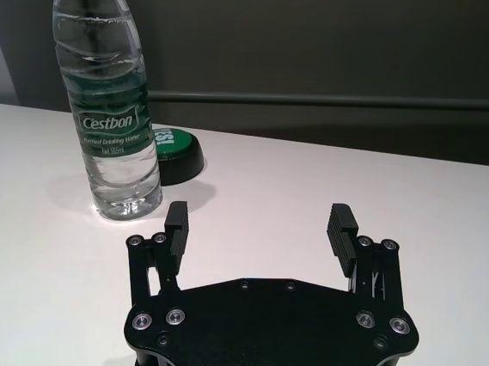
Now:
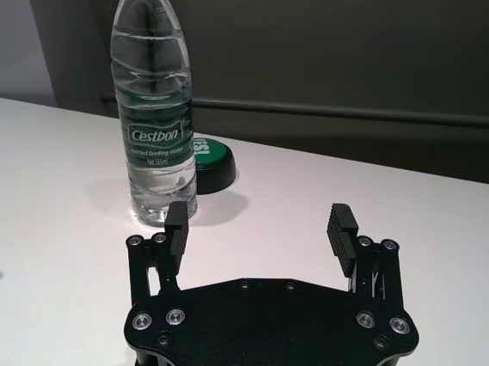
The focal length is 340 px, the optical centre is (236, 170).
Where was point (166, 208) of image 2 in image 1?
[129, 201]
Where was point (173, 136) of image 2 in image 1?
[127, 122]
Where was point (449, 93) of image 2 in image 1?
[418, 78]
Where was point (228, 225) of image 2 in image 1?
[194, 215]
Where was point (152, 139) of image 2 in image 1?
[105, 126]
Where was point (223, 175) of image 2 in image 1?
[190, 165]
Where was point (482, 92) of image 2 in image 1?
[450, 75]
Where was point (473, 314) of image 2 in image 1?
[440, 287]
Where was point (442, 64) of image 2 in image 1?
[410, 50]
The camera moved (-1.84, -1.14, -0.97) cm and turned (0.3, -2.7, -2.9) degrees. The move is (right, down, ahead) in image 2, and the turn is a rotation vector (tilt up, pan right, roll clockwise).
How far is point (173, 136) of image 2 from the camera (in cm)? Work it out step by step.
Same point in image 1: (127, 122)
Lens distortion: small
With the camera's turn undone = (127, 122) rotated by (-0.3, 2.7, 2.9) degrees = (147, 119)
Shift in x = 147 - 173 = -26 px
Pixels from centre = 147 - 236 = -89 px
Depth = (focal length · move right - pixels from centre · move ahead) / shift = (340 · (-1.84) - (-89) · (-0.97)) / (-26) = (-625.6 - 86.33) / (-26) = -711.93 / (-26) = 27.4 cm
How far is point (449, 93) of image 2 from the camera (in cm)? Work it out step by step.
Same point in image 1: (418, 78)
Lens distortion: small
With the camera's turn undone = (418, 78) rotated by (-0.3, 2.7, 2.9) degrees = (443, 87)
Shift in x = 443 - 449 = -6 px, too small to triangulate
Depth by eye ≈ 81.9 cm
